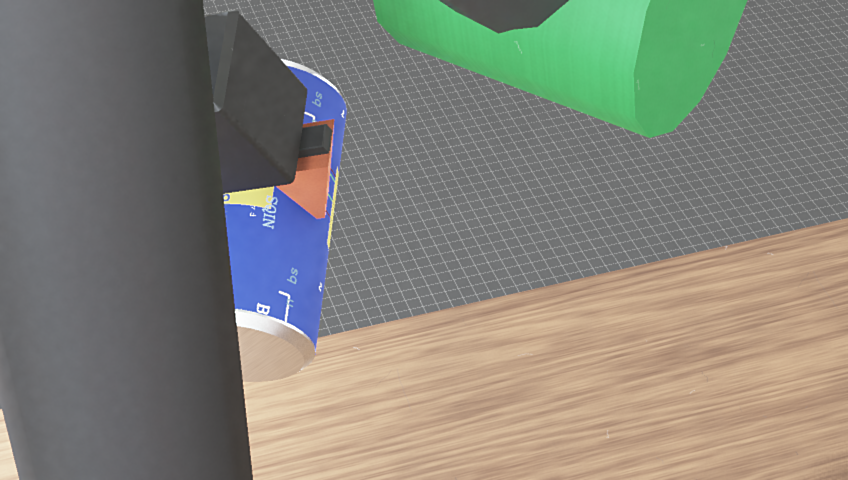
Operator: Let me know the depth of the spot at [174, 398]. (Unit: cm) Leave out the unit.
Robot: 37.5
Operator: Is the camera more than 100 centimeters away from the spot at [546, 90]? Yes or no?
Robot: no
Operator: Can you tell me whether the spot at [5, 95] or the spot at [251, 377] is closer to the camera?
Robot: spot at [5, 95]
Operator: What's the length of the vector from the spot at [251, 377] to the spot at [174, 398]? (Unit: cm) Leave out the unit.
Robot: 30.2
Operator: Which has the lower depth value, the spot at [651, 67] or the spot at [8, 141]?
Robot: spot at [8, 141]
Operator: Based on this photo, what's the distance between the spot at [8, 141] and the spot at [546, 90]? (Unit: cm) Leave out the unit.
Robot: 17.7
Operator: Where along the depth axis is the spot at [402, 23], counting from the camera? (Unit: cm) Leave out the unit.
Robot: 46.4
